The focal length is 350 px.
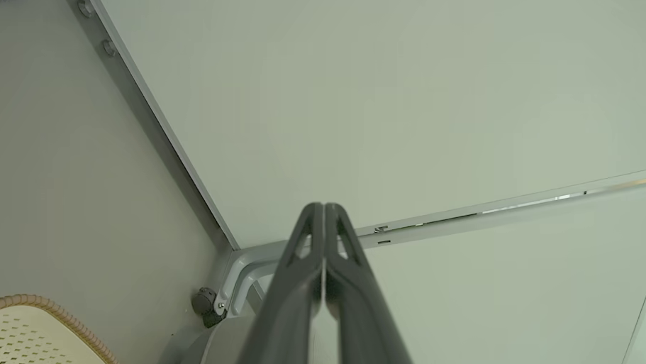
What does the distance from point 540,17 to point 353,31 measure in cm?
34.1

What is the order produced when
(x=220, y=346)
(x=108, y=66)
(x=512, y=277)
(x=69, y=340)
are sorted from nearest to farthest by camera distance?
(x=69, y=340), (x=220, y=346), (x=108, y=66), (x=512, y=277)

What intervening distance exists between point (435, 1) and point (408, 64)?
0.116 meters

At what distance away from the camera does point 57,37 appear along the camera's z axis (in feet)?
2.086

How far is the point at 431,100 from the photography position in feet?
2.436

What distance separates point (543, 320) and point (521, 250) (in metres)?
0.341

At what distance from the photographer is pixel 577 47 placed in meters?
0.670

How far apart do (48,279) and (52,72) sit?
36.9 centimetres

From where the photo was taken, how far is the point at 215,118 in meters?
0.779

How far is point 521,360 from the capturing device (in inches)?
48.39

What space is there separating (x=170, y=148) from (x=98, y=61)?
0.256m

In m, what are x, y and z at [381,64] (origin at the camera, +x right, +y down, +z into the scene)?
(0.116, -0.233, 0.706)

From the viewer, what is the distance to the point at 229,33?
68.2cm

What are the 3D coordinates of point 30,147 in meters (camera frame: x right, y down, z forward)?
(-0.473, -0.056, 0.538)

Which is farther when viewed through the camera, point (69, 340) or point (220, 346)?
point (220, 346)

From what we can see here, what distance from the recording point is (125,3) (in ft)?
2.155

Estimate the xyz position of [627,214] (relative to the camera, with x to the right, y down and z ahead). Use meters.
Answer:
(0.775, 0.082, 0.877)

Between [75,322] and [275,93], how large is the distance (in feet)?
1.762

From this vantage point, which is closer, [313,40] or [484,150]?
[313,40]

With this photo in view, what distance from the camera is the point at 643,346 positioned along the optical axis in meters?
1.180

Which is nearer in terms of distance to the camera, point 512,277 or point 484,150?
point 484,150

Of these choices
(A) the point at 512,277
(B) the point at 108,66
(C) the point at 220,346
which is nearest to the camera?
(C) the point at 220,346

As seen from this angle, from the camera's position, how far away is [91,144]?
2.171ft
